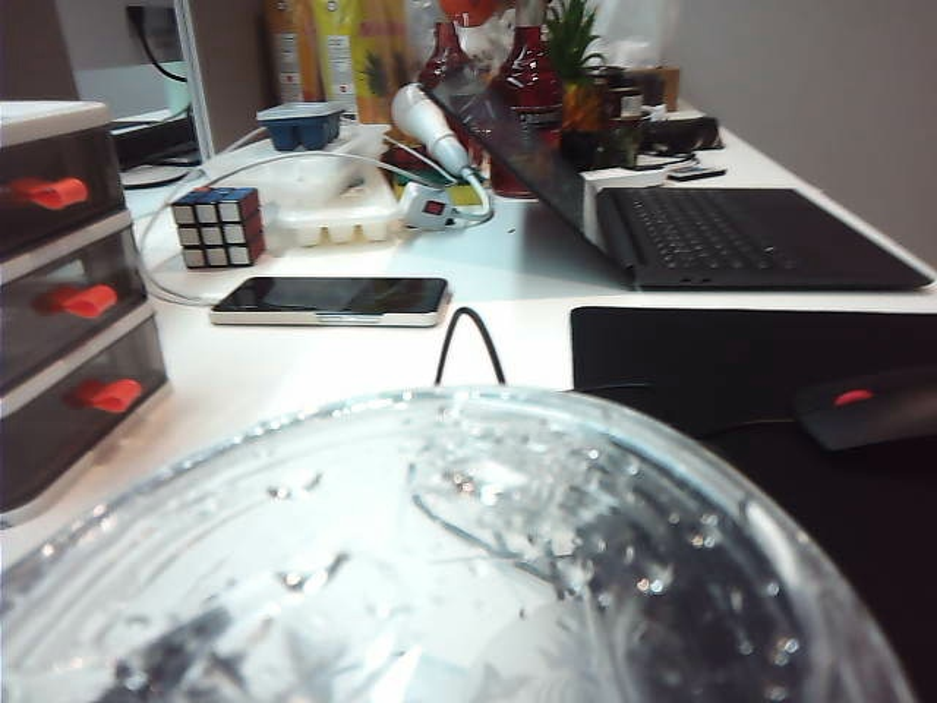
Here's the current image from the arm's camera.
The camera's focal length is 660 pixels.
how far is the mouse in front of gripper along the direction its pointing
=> The approach depth from the fingertips to the mouse is about 19.6 centimeters.
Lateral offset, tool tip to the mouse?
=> The TCP must translate sideways to align with the mouse, by 19.5 centimeters right.
